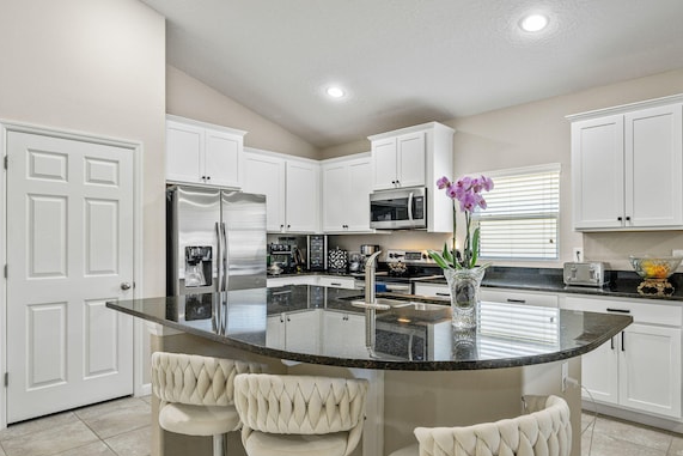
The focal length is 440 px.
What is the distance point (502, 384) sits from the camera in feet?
5.24

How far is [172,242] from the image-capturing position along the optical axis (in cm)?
402

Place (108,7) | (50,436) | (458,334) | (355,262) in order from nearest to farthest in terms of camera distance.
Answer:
1. (458,334)
2. (50,436)
3. (108,7)
4. (355,262)

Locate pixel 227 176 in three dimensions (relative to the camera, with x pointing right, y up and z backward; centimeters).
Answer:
(-119, 54, -472)

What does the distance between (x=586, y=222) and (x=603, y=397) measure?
1.31 m

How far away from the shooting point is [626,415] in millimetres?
3058

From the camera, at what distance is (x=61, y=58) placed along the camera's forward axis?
3428mm

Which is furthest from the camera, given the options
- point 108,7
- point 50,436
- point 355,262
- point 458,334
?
point 355,262

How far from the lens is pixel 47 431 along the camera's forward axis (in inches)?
121

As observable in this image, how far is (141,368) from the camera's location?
3.77m

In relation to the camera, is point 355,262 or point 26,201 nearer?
point 26,201

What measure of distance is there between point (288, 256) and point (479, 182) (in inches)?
167

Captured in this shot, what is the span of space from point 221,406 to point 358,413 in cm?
67

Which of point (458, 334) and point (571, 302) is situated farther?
point (571, 302)

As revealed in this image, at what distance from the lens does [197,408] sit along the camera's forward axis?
1780 millimetres

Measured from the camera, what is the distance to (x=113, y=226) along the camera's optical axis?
366 cm

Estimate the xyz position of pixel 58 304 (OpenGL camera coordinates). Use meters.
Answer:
(-2.12, -0.58, -3.40)

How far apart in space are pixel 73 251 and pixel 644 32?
4.44m

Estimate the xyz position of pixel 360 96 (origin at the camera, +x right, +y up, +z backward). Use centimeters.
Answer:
(20, 137, -464)

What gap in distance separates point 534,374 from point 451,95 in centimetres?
321

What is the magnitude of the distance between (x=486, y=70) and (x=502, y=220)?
4.76 ft

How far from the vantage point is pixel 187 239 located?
397 cm

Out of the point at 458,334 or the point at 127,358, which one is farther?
the point at 127,358
